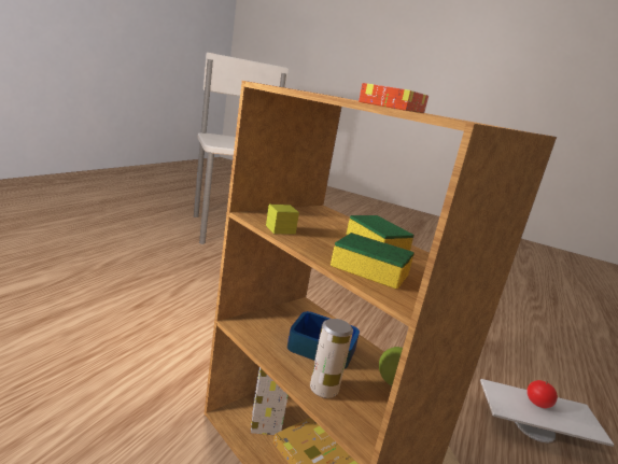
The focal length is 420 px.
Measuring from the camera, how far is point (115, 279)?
151.8 centimetres

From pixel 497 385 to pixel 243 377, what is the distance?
2.356ft

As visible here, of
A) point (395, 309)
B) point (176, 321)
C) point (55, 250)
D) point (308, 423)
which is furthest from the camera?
point (55, 250)

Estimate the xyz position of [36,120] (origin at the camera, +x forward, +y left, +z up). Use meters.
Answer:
(2.422, 1.592, 0.654)

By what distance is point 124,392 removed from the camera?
1.018m

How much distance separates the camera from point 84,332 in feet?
3.958

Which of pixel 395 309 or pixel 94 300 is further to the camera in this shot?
pixel 94 300

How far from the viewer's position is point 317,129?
906 mm

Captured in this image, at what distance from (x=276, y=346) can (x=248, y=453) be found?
0.253m

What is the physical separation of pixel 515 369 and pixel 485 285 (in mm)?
952

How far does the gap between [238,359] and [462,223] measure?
67.4cm

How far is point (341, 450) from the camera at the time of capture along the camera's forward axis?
3.029ft

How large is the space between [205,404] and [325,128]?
0.696 metres

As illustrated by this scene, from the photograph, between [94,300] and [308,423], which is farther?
[94,300]

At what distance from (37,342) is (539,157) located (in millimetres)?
1257

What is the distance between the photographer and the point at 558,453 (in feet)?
3.536

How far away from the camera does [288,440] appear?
3.026 ft

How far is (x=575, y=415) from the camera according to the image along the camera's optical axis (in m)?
1.132

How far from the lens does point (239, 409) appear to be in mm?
1018

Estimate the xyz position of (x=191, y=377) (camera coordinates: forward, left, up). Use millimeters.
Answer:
(1107, 311, -383)

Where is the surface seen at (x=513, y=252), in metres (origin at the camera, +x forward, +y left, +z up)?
(0.676, -0.328, -0.032)

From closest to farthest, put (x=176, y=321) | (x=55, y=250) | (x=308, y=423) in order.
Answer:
(x=308, y=423) → (x=176, y=321) → (x=55, y=250)
